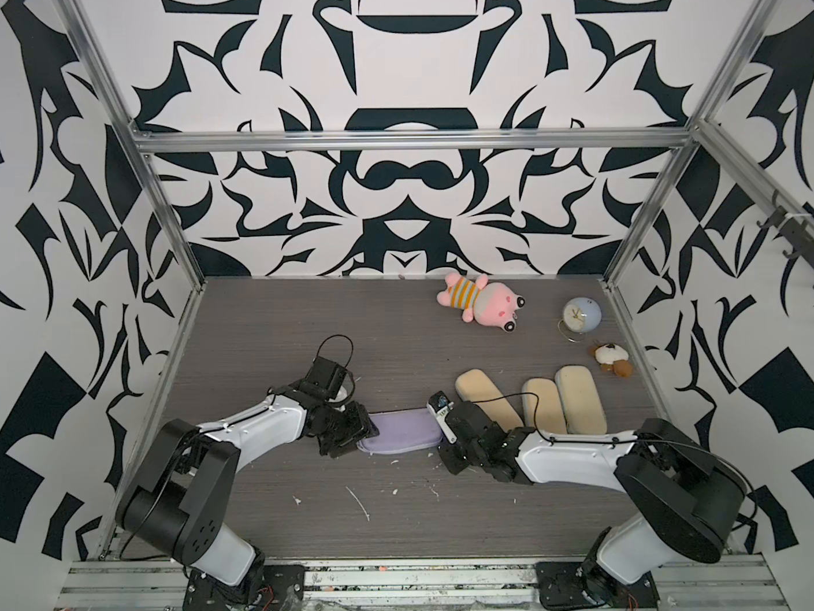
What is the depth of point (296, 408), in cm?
64.1
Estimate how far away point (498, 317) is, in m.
1.082
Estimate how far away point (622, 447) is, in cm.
50.9
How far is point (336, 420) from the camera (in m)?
0.783
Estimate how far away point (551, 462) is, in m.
0.593
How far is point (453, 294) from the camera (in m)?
1.122
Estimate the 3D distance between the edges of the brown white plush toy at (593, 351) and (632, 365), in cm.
9.1
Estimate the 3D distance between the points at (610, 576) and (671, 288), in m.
0.689
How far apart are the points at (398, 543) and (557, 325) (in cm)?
66.0
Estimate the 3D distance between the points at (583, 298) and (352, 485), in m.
0.702
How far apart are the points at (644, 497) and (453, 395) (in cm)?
54.6
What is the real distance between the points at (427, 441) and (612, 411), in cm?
44.7
